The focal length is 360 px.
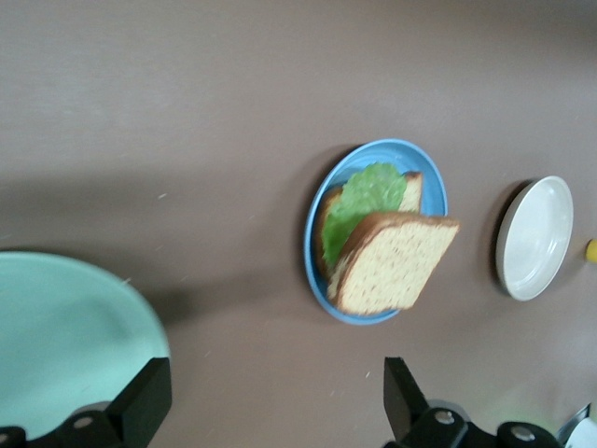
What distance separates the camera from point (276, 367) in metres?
0.38

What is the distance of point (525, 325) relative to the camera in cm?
65.8

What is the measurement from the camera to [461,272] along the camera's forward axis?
519 mm

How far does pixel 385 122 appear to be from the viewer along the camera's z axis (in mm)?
393

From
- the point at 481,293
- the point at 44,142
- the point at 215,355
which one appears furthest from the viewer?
the point at 481,293

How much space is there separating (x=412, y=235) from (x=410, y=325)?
18.9cm

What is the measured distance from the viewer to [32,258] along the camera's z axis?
0.23 meters

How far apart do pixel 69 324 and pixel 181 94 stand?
191 millimetres

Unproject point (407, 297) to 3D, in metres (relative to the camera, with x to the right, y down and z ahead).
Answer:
(0.112, 0.074, 0.383)

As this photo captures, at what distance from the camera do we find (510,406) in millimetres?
691

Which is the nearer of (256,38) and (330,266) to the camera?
(256,38)

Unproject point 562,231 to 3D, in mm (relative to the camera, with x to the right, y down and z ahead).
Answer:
(453, 5, 621)

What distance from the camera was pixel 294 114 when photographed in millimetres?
334

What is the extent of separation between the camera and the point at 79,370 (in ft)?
0.90

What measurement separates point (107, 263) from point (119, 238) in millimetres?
21

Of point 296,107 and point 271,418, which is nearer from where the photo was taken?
point 296,107

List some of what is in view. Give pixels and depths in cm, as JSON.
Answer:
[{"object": "blue plate", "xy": [385, 147], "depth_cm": 38.3}, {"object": "lettuce", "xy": [362, 199], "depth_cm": 35.3}, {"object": "sandwich", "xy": [391, 264], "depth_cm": 34.7}]

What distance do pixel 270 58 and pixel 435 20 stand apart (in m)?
0.22
